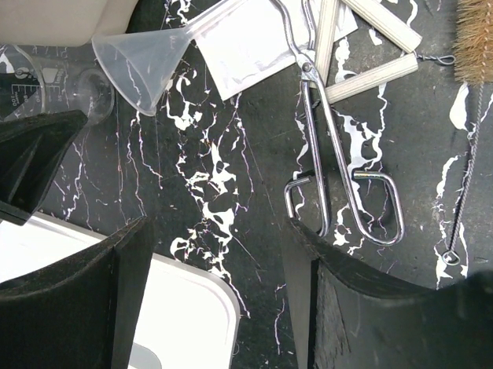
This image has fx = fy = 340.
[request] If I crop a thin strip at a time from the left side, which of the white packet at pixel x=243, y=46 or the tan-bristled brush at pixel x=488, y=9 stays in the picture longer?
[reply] the tan-bristled brush
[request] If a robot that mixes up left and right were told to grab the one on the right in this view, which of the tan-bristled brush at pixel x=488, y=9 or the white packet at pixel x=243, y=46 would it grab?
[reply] the white packet
